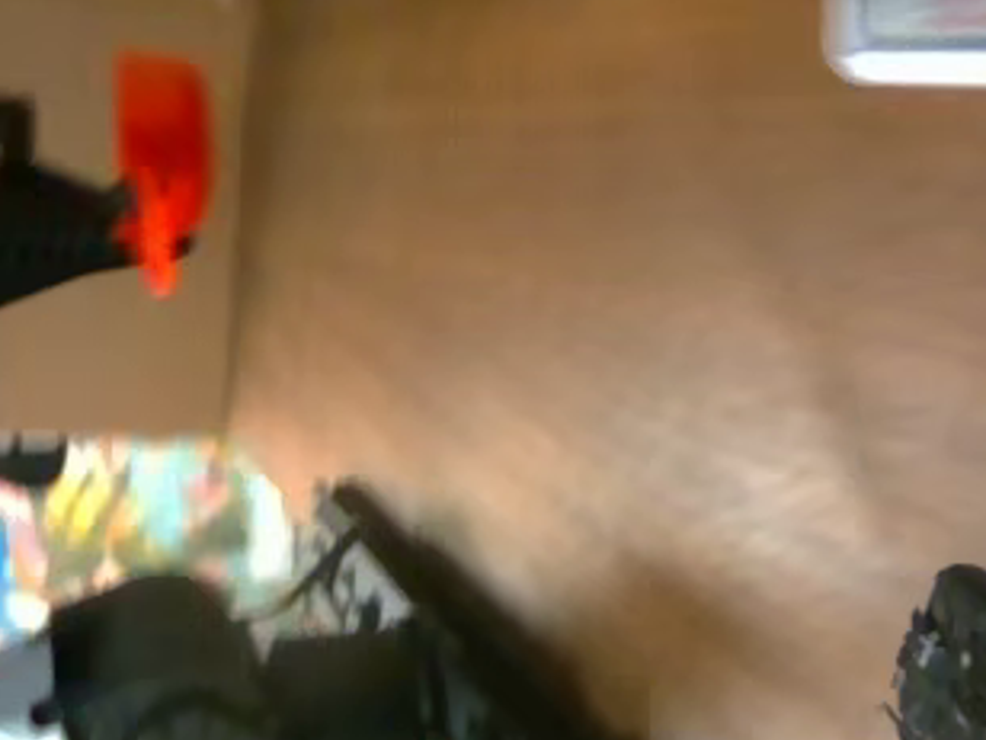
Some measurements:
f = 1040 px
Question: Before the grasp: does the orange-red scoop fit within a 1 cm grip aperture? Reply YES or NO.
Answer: NO

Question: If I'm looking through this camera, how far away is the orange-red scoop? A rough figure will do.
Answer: 31 cm

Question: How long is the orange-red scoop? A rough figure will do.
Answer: 7 cm

